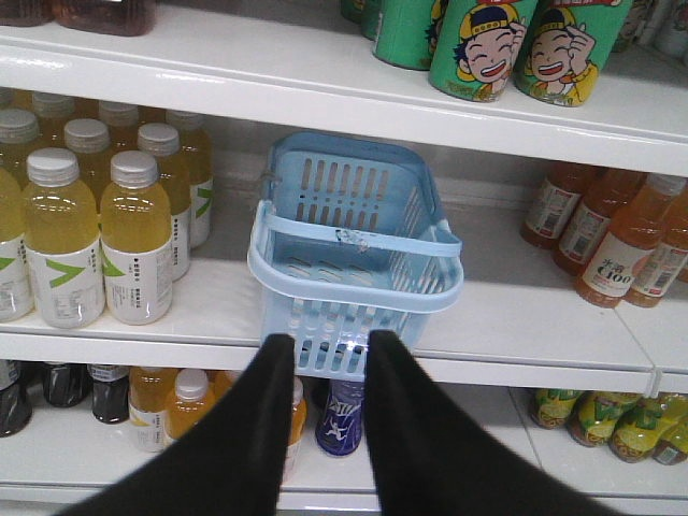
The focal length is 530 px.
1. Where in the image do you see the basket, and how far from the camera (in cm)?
(344, 316), 48cm
